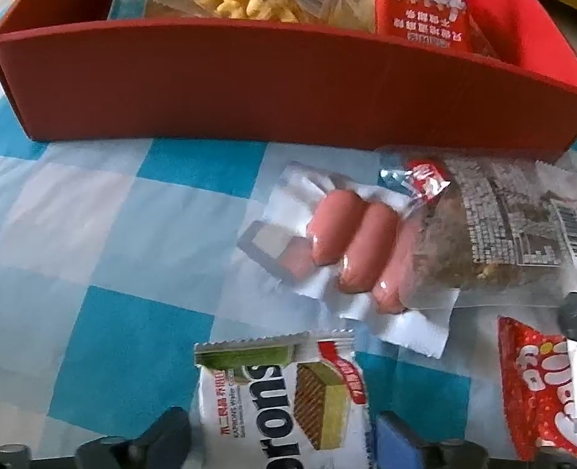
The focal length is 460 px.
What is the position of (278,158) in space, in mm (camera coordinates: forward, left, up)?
(215, 5, 36)

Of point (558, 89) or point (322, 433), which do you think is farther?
point (558, 89)

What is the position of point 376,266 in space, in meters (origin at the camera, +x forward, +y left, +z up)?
(0.177, -0.034, -0.012)

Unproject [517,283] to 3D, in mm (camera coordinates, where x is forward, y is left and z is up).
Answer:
(173, -95, -17)

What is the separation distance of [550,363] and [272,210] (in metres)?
0.136

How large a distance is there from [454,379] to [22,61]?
0.750 ft

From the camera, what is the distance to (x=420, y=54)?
17.9 cm

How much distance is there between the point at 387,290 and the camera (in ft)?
0.565

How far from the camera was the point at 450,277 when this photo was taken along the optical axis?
0.172 metres

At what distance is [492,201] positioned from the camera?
0.602 ft

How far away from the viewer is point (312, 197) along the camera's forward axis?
20.4cm

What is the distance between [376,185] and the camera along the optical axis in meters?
0.211

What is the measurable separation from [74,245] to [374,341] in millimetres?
130

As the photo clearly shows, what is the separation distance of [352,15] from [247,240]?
158 mm

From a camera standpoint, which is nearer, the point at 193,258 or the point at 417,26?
the point at 193,258

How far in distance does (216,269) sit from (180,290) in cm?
1.7

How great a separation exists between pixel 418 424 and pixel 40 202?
188 millimetres

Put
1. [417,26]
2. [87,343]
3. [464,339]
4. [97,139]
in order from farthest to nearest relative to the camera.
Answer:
[417,26]
[97,139]
[464,339]
[87,343]

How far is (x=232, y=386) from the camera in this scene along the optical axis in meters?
0.135

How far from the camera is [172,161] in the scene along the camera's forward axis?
0.207 meters

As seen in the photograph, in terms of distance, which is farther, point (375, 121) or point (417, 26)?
point (417, 26)

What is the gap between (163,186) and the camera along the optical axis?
0.655 feet

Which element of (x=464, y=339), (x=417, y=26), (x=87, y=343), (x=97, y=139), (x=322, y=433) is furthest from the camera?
(x=417, y=26)
